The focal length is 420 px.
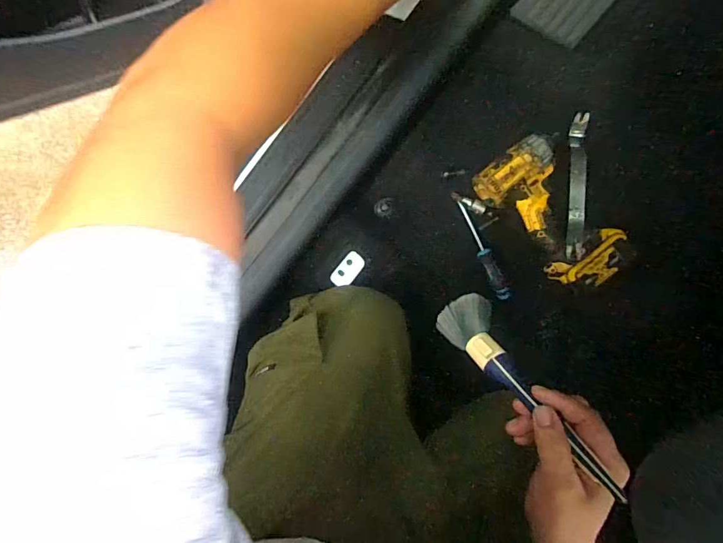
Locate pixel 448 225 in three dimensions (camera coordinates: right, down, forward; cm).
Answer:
(14.2, -7.6, 69.9)

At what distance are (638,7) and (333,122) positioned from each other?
455 millimetres

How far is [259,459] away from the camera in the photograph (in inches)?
17.47

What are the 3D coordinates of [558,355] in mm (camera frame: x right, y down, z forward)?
(304, 129, 661)

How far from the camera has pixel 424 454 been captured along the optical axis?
0.517 metres

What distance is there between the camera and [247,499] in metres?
0.424

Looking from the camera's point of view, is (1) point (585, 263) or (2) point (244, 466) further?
(1) point (585, 263)

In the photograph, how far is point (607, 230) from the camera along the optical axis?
643mm

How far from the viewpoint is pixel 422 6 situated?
1.865 ft

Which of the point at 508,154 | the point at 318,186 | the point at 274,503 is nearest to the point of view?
the point at 274,503

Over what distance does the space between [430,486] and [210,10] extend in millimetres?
511

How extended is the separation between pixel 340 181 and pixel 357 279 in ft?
0.495

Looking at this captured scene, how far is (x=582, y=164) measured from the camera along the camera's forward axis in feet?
2.147

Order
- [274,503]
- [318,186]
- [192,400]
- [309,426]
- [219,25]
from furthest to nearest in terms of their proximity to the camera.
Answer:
[318,186], [309,426], [274,503], [219,25], [192,400]

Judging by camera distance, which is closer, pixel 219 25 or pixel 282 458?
pixel 219 25

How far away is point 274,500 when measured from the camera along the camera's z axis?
1.402ft

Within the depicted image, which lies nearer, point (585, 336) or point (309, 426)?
point (309, 426)

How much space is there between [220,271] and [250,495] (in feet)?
1.076

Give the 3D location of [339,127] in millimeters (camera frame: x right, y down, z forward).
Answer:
(-31, -197, 571)

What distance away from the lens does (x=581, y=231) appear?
2.078ft

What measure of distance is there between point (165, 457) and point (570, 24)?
75.6 cm

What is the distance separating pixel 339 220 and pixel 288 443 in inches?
12.41

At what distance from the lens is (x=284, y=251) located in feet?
1.905
